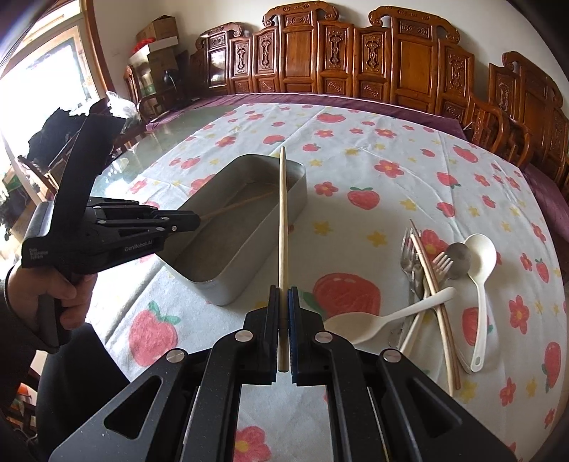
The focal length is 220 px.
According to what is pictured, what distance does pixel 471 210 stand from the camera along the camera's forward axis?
267 mm

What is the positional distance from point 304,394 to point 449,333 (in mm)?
156

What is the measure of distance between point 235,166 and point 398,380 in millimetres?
333

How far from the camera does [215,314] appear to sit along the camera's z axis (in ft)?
0.730

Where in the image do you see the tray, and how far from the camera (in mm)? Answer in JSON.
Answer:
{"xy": [249, 270], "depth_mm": 232}

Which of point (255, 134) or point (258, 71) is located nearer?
point (255, 134)

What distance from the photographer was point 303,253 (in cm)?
26.1

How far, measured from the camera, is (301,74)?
1082 mm

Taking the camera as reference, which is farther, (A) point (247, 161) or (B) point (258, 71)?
(B) point (258, 71)

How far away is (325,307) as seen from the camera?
0.703ft

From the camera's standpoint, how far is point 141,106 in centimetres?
119.3

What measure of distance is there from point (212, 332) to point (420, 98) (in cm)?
133.4

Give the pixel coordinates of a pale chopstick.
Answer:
[283,213]

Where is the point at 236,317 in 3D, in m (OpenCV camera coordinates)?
(-0.050, 0.082, 0.219)

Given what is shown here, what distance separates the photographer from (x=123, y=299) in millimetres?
244

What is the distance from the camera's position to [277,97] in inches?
43.52

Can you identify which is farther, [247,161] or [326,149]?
[326,149]

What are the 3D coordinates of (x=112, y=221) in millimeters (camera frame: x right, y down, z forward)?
(-133, -14, 132)

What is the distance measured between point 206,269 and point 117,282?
6.40 inches

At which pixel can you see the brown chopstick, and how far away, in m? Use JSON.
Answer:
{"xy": [238, 204], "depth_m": 0.329}

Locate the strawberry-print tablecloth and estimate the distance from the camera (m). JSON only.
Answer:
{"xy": [373, 149], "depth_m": 0.397}
